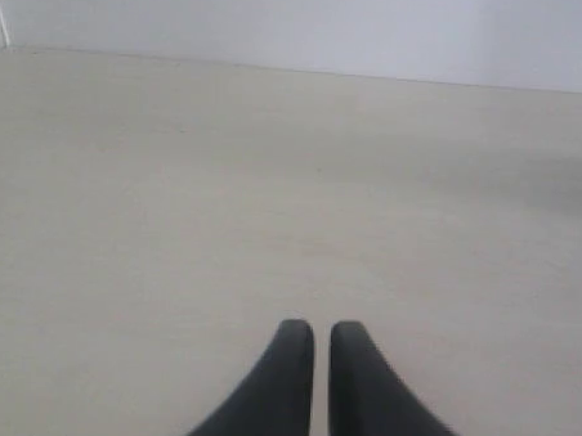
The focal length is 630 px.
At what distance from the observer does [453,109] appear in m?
0.637

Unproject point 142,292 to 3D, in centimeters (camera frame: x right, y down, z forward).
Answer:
(-9.4, 4.7, 40.9)

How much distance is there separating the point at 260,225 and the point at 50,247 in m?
0.144

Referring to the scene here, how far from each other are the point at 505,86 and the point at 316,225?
1.063ft

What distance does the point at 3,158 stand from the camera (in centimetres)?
55.4

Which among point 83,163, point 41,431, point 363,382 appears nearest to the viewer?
point 363,382

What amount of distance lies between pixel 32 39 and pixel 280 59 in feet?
0.925

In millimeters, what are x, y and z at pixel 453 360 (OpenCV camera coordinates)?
(92, 81, 355)

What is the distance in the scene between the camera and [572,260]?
16.95 inches

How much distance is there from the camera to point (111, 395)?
34.1cm

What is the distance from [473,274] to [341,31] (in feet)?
1.133

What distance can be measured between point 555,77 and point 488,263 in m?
0.317

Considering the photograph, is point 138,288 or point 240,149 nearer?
point 138,288

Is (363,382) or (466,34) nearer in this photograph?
(363,382)

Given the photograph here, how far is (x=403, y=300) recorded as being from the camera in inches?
15.67

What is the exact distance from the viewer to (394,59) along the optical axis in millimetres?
671

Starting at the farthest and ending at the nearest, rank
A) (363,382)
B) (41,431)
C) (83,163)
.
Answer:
(83,163)
(41,431)
(363,382)

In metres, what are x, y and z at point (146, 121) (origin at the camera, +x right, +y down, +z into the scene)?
(-0.137, -0.092, 0.615)

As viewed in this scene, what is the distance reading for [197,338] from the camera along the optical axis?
37.3 centimetres

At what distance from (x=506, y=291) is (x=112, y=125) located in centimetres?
39.1

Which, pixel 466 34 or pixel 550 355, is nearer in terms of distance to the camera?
pixel 550 355

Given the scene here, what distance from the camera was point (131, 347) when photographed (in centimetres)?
36.9

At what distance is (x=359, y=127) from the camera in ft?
1.984
